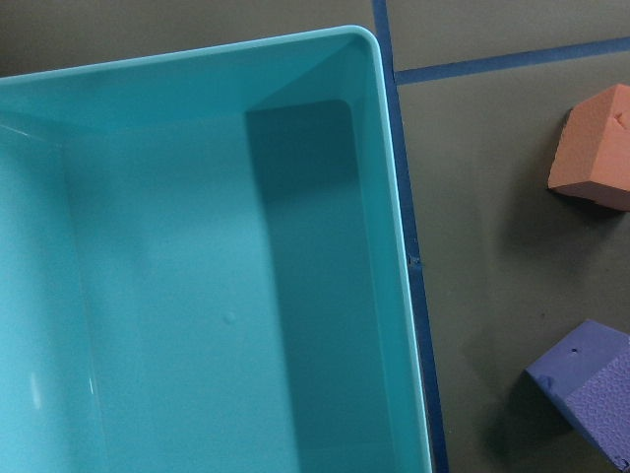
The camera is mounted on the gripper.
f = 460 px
As for point (210, 365) and the orange cube at (596, 148), the farther away is point (210, 365).
As for point (331, 346) and point (94, 101), the farther away is point (331, 346).
The distance from point (94, 101) to the orange cube at (596, 148) is 12.2 in.
The camera sees point (33, 372) at a depth of 12.0 in.
